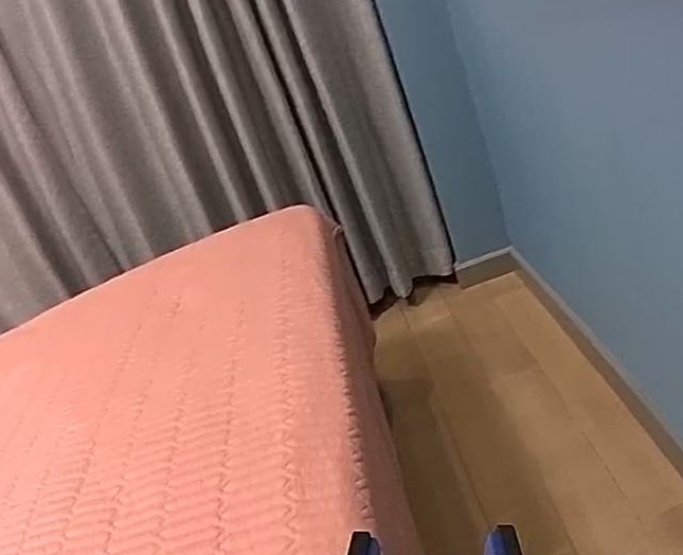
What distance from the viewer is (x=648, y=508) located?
3.125 feet

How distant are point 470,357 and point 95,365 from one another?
2.962 ft

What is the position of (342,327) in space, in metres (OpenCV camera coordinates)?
(0.001, 0.063, 0.826)

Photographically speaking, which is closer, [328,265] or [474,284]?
[328,265]

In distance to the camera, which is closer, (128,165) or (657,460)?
(657,460)

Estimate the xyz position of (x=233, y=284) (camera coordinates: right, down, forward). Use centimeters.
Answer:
(-17.5, 0.8, 106.6)

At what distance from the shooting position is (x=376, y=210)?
5.928 ft

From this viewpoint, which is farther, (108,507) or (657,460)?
(657,460)

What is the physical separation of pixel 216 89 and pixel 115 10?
35.0cm

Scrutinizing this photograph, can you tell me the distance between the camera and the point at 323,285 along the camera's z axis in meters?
0.936

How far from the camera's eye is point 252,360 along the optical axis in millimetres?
796

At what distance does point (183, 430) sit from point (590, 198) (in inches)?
31.16

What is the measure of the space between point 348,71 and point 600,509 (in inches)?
48.69

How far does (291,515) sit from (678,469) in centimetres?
79.4

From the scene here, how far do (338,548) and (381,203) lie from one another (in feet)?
4.638

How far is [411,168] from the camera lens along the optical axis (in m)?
1.786

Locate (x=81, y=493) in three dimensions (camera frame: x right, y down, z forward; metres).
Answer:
(-0.298, 0.227, 0.671)

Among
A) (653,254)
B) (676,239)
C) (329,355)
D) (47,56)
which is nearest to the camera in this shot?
(329,355)

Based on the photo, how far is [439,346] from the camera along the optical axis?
64.59 inches

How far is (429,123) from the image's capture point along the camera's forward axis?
1.741 m

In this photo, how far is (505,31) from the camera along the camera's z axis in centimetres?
122.5

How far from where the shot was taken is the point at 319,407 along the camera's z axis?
65.0cm

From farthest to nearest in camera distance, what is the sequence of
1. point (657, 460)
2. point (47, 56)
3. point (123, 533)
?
point (47, 56) > point (657, 460) > point (123, 533)
